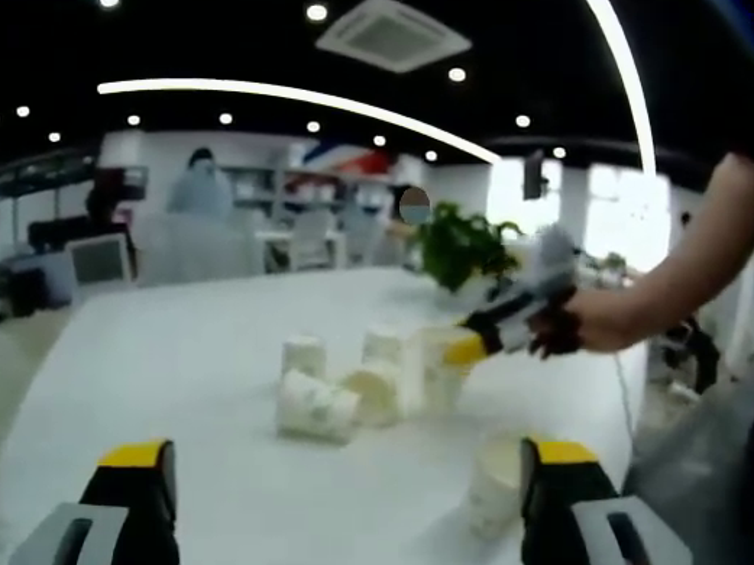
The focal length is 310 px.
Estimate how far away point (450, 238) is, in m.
0.74
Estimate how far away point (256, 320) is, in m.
0.69
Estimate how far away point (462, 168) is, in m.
5.61
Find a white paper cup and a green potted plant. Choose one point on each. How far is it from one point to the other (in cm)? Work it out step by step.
White paper cup: pixel (313, 407), depth ~ 31.6 cm
Green potted plant: pixel (463, 248), depth ~ 72.8 cm
Difference across the image ~ 42.8 cm
Depth difference = 72.8 - 31.6 = 41.2 cm
Straight-line distance = sqrt(difference across the image**2 + depth difference**2) = sqrt(42.8**2 + 41.2**2) = 59.4 cm
